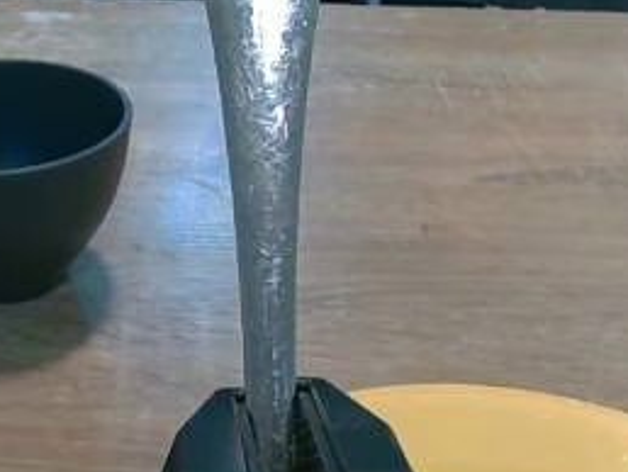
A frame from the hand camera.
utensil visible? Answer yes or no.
Yes
